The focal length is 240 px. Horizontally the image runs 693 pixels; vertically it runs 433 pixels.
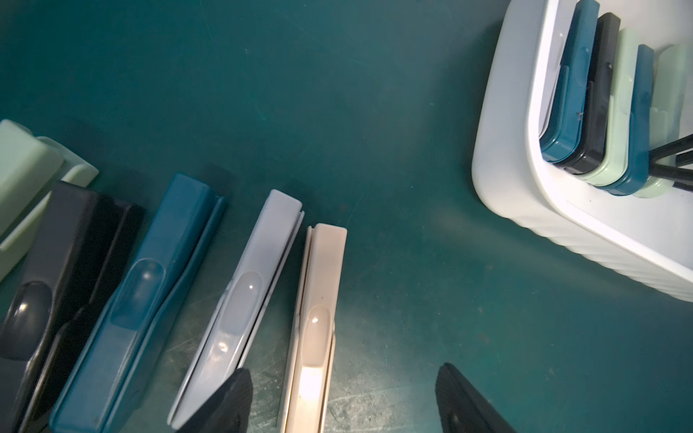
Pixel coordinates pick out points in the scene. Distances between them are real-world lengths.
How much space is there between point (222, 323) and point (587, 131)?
31.2cm

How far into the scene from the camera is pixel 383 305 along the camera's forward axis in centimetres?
19.2

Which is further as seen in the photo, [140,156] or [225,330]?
[140,156]

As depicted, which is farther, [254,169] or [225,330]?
[254,169]

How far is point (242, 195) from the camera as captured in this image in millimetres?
172

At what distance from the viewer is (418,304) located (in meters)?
0.199

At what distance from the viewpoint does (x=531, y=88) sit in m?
0.152

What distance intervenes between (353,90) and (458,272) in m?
0.169

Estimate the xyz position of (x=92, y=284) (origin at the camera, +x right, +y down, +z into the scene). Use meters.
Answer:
(-0.139, 0.031, 0.134)

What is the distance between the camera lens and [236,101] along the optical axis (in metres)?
0.175

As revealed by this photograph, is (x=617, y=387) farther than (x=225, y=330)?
Yes

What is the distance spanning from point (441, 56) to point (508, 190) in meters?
0.132

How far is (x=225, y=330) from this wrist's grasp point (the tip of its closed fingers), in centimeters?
7.9

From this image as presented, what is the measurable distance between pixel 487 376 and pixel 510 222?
13.1cm

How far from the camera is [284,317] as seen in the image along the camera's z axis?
6.83 inches

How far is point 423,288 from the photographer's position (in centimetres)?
20.1

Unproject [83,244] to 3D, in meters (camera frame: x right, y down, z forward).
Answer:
(-0.132, 0.010, 0.123)

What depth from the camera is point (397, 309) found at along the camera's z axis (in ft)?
0.638

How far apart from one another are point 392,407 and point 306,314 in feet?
0.367

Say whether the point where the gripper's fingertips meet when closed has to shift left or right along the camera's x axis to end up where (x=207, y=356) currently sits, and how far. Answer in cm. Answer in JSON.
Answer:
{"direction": "left", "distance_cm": 7.5}

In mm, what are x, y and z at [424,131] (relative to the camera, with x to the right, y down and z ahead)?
(71, -76, 211)

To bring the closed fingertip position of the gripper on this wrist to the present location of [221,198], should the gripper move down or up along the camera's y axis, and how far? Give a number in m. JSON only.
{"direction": "up", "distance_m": 0.066}

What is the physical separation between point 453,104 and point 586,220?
0.433 feet

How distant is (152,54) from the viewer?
0.536ft

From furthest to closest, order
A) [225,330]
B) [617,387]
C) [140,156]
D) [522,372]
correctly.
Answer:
[617,387] → [522,372] → [140,156] → [225,330]

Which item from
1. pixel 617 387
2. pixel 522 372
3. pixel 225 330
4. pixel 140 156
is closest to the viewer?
pixel 225 330

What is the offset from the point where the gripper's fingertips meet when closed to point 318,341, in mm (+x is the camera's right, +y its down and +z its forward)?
(-15, 14, 48)
